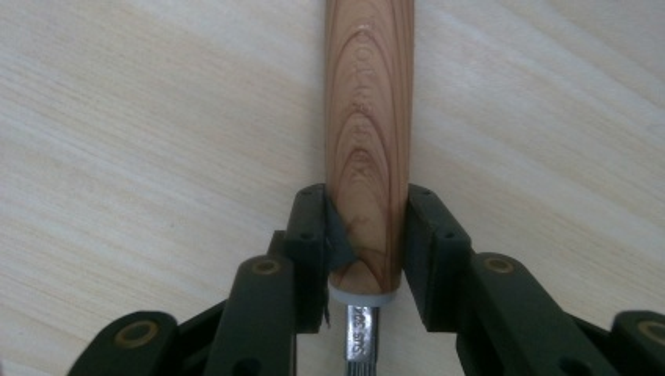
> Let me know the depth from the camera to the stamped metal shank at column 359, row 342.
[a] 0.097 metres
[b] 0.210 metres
a
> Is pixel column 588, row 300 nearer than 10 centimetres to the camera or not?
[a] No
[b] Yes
a
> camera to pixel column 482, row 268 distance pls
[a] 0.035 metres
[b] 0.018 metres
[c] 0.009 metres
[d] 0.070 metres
d
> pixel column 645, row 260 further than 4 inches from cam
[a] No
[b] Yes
b
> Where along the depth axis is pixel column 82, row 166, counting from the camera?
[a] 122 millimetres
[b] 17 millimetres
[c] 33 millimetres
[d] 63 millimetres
a
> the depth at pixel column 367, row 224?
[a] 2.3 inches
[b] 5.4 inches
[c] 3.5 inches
c
